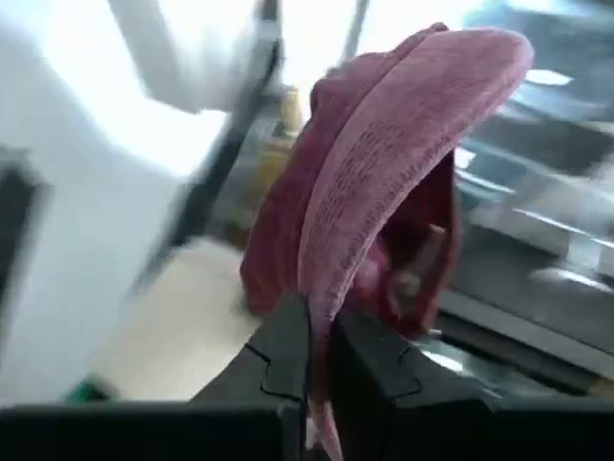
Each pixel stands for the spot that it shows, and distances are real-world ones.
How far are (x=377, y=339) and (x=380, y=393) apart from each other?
17mm

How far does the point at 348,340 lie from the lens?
7.7 cm

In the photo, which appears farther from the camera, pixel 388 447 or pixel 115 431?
pixel 388 447

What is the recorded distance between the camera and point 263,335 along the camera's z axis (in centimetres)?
7.8

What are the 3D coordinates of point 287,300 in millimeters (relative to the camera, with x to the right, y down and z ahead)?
(-5, 16, 98)

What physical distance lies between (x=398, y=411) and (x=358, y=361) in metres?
0.015

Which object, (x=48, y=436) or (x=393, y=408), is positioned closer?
(x=48, y=436)

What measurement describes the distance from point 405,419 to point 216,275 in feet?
1.782

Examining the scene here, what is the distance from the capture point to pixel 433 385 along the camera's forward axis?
0.204 feet

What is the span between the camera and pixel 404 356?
0.071 meters

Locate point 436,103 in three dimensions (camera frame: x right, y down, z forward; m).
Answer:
(0.031, -0.031, 0.106)

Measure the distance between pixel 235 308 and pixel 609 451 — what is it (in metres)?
0.551

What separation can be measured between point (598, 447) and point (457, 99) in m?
0.083

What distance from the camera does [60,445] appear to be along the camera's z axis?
34 millimetres

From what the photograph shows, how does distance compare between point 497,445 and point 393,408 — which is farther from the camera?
point 393,408

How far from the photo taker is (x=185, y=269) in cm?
57.6

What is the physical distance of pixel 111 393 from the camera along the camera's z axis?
1.639 feet

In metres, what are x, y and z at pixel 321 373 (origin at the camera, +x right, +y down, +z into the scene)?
(0.003, 0.031, 0.094)

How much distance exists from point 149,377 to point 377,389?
0.519 m

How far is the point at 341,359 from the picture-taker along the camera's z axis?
8.1 cm

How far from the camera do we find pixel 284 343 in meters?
0.075
